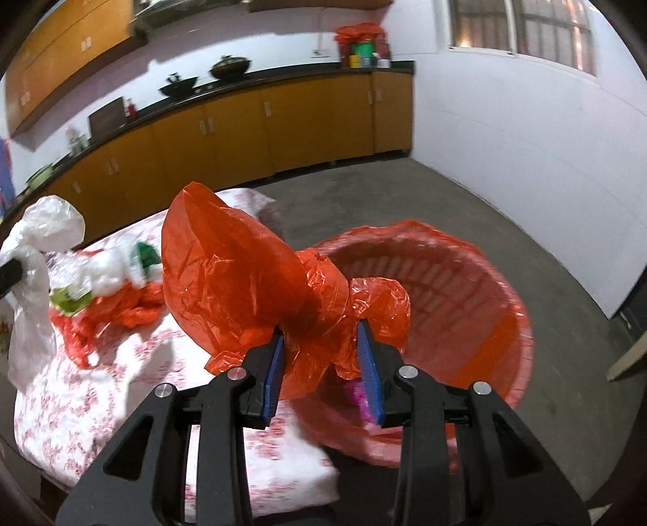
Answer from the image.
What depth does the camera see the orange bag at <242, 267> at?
9.2 cm
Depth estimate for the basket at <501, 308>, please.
23.1 cm
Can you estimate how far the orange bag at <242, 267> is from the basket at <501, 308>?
28.0 cm
